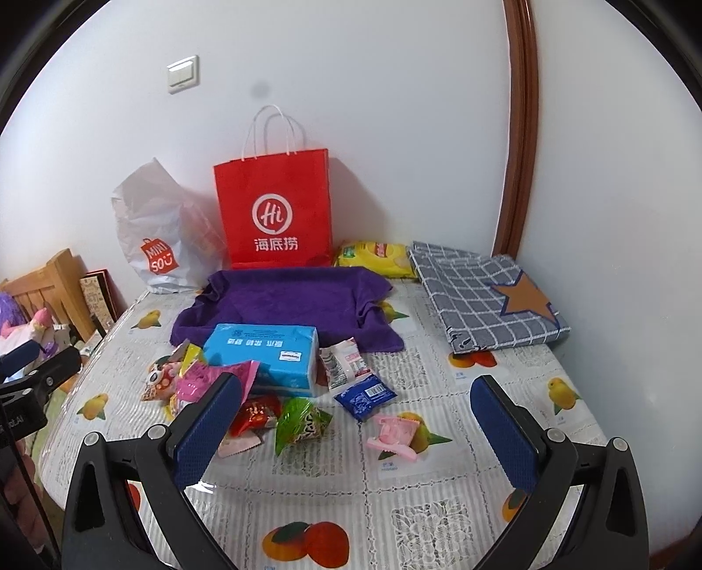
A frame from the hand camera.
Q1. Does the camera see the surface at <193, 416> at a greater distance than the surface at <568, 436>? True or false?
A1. False

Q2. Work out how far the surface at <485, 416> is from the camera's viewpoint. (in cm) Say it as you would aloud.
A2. Nine centimetres

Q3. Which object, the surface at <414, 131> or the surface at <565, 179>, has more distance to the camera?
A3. The surface at <414, 131>

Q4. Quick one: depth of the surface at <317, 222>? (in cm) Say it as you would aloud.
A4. Fifty-one centimetres

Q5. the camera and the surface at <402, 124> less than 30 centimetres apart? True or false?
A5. False

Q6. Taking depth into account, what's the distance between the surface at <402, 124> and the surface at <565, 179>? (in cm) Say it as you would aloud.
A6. Thirty-seven centimetres

